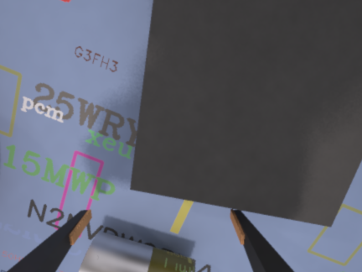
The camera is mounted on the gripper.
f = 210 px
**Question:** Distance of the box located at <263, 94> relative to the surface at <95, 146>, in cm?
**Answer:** About 9.3 cm

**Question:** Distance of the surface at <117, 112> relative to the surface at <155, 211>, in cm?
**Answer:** About 6.5 cm

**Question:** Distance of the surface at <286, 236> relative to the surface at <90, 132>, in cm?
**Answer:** About 13.5 cm

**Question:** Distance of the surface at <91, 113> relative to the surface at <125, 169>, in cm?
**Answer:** About 3.7 cm

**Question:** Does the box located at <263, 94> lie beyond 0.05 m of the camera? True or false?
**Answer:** True

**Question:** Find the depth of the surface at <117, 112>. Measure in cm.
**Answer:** About 11.6 cm

